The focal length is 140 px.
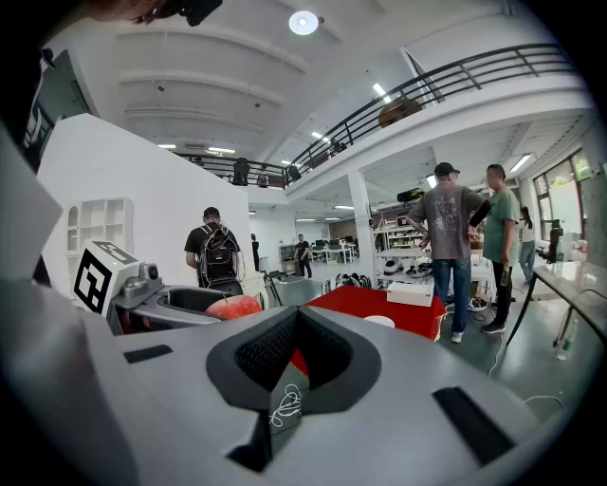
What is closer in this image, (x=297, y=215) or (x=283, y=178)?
(x=283, y=178)

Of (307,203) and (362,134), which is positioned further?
(307,203)

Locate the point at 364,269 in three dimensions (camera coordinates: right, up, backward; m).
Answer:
(1.180, -0.591, -2.574)

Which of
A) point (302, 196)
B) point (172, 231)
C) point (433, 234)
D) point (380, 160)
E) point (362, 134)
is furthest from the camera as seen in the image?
point (302, 196)

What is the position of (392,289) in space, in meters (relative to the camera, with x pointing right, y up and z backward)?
(0.513, -0.292, -0.720)

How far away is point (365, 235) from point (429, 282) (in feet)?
4.313

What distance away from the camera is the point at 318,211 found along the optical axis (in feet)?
19.595

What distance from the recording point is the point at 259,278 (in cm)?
183.6

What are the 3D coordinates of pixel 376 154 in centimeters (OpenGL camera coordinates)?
(127.1, 145.3, -212.5)

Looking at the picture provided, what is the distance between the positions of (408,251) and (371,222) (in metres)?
0.853

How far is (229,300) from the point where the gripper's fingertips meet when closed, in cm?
11.1

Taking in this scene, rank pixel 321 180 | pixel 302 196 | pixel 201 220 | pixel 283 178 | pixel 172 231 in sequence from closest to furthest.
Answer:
pixel 172 231, pixel 201 220, pixel 321 180, pixel 302 196, pixel 283 178

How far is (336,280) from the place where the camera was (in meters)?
2.497

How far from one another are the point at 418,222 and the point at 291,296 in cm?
279.4

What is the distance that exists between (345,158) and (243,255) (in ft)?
8.406

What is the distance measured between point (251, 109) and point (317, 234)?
5401 millimetres

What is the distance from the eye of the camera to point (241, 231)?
2.091 m

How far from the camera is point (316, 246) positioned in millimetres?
6009

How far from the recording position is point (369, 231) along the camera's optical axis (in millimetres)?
2450

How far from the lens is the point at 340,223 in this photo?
22.197 feet

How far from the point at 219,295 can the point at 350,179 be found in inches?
115.05

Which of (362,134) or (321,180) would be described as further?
(321,180)

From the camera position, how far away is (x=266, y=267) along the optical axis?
4905mm

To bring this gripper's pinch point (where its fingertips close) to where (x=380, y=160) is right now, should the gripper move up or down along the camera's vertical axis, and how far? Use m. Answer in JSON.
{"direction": "up", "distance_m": 1.398}

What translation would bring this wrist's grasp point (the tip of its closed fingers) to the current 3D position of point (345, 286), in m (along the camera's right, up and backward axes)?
(0.364, -0.346, -1.024)

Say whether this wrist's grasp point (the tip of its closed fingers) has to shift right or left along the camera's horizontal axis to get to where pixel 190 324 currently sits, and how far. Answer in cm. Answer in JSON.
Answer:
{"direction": "left", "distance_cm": 9.3}

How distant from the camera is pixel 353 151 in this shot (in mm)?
2378
